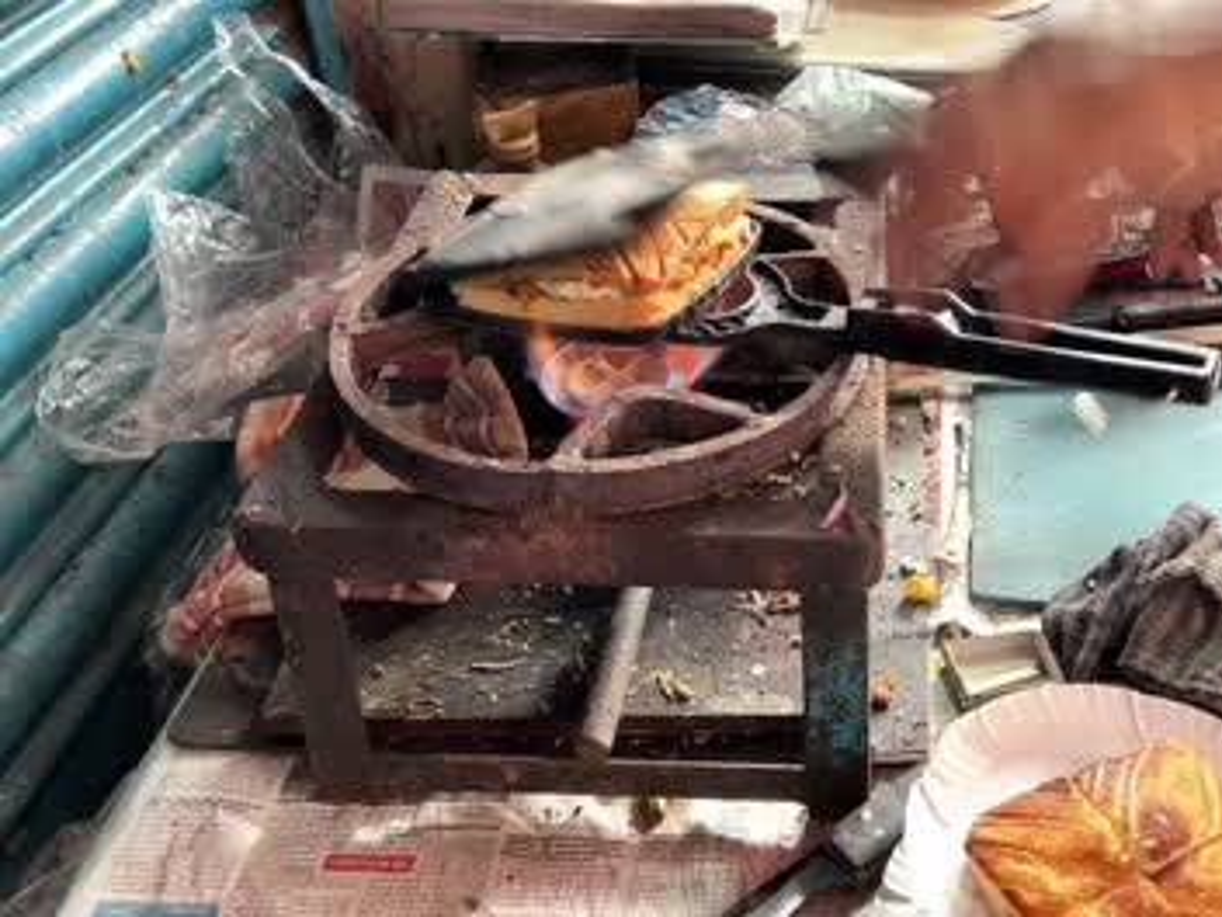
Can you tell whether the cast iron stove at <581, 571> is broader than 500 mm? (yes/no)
no
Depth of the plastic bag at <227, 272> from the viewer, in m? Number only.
1.041
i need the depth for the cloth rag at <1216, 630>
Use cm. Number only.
85.7
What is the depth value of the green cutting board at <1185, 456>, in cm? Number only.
101.5
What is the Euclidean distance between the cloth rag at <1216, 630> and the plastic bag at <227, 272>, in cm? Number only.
49.3
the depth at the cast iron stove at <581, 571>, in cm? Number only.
79.0
